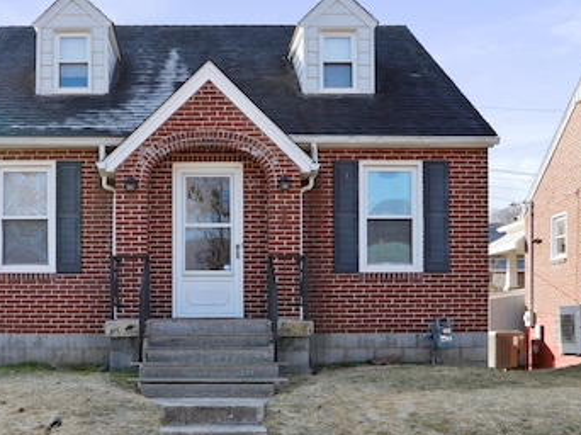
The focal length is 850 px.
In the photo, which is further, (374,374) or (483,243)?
(483,243)

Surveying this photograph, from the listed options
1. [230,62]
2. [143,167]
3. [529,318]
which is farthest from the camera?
[529,318]

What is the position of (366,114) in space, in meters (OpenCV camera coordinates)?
(1.18, -1.63, 13.69)

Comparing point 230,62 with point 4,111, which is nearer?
point 4,111

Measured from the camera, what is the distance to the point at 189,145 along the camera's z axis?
1215 cm

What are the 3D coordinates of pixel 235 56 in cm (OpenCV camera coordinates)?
(-103, -297, 1566)

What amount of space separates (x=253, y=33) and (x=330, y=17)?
272cm

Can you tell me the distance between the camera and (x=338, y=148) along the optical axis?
1324 centimetres

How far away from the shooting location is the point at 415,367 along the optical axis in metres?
11.9

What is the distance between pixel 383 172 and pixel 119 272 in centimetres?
437

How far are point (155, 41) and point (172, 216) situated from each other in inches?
192

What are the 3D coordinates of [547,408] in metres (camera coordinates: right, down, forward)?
(2.42, 1.82, 8.32)

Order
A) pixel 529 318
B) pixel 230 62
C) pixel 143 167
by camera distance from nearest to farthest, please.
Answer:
pixel 143 167
pixel 230 62
pixel 529 318

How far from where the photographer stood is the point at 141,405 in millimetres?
8566

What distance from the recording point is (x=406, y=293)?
520 inches

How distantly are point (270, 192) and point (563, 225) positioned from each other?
37.0 ft

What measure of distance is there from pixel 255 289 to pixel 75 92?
4.54m

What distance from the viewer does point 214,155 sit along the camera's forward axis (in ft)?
41.3

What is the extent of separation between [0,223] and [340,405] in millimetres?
6484

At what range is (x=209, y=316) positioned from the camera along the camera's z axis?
12484mm

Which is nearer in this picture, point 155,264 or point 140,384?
point 140,384

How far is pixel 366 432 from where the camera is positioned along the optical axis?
7.75 meters

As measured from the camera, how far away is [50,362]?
12.3 meters
